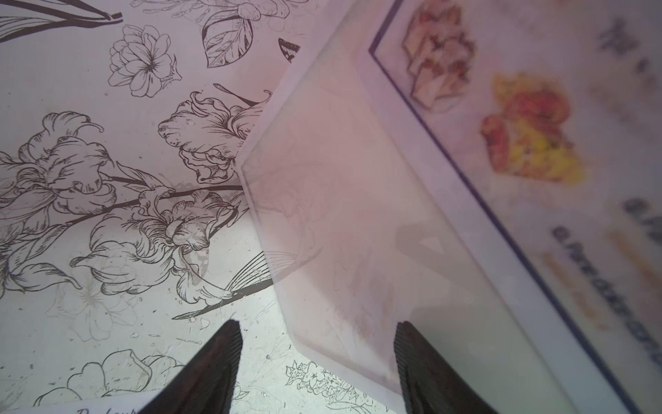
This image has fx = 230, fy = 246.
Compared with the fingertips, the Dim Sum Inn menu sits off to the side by five centimetres to the right.
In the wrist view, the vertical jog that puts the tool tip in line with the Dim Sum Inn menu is nine centimetres up.
